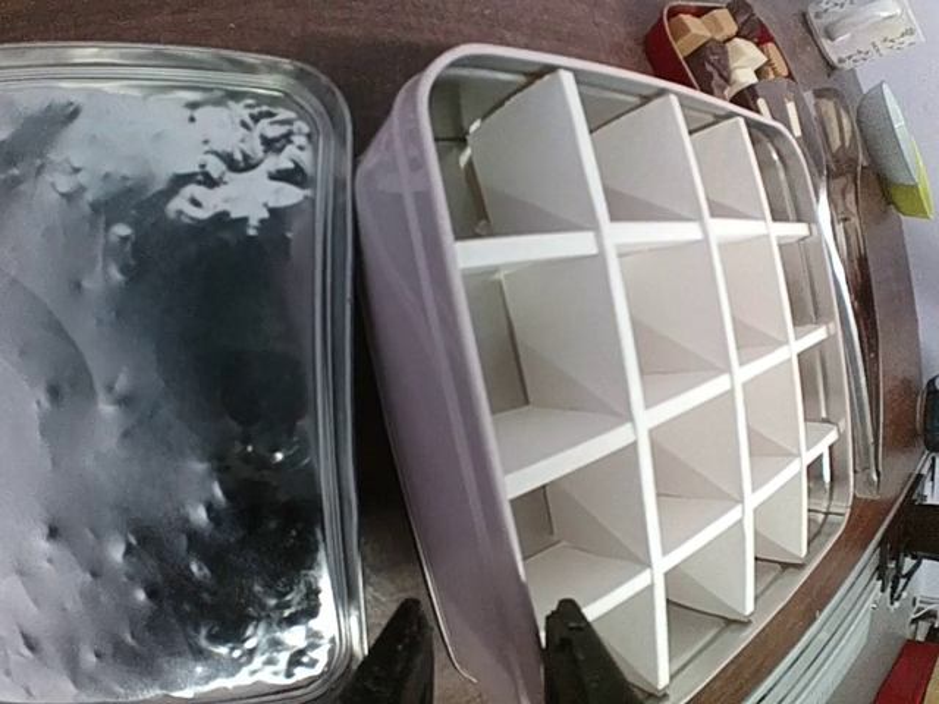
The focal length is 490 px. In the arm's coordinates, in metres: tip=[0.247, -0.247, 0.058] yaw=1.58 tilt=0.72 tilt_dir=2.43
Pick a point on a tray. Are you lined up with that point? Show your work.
Tray: pixel (611, 352)
Where the gripper would land if lowered straight down: (478, 616)
Gap right in the picture ≈ 0.034 m
Gap up in the picture ≈ 0.059 m
Picture right, in the arm's axes = (cos(yaw), sin(yaw)) = (cos(1.58), sin(1.58)) = (-0.009, 1.000)
Picture up, in the arm's axes = (-sin(yaw), cos(yaw)) = (-1.000, -0.009)
Move = gap right * picture right + gap up * picture up = 0.034 * (-0.009, 1.000) + 0.059 * (-1.000, -0.009) = (-0.059, 0.033) m
New position = tip + move = (0.247, -0.247) + (-0.059, 0.033) = (0.188, -0.214) m
Length of the move = sqrt((-0.059)^2 + 0.033^2) = 0.068 m
Lined up (within 0.02 m)? 0.068 >= 0.02, so no
